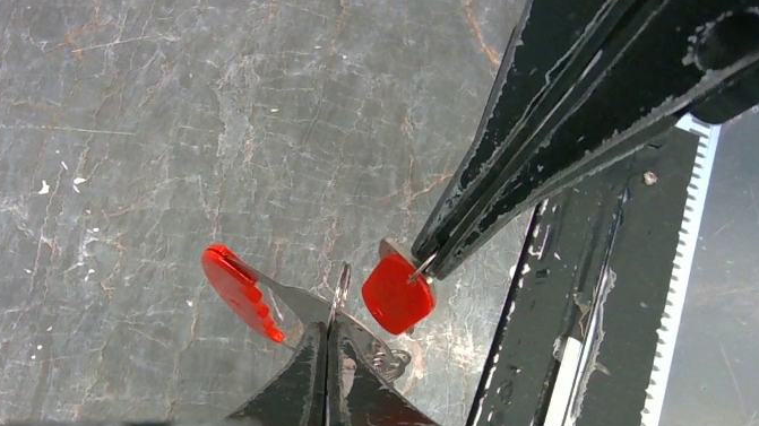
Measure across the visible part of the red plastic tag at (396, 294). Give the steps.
Real size ≈ 2.1 cm
Edge pixels: (374, 270), (419, 320)
Apparent size = √((419 − 374)² + (320 − 270)²) = 67 px
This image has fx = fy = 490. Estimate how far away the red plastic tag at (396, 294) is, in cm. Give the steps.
Depth = focal length × real size ÷ apparent size = 490 × 2.1 ÷ 67 = 15.4 cm
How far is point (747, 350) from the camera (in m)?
0.370
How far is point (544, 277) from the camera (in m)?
0.374
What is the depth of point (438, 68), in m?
0.419
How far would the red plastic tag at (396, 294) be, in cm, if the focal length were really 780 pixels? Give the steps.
Depth = focal length × real size ÷ apparent size = 780 × 2.1 ÷ 67 = 24.4 cm
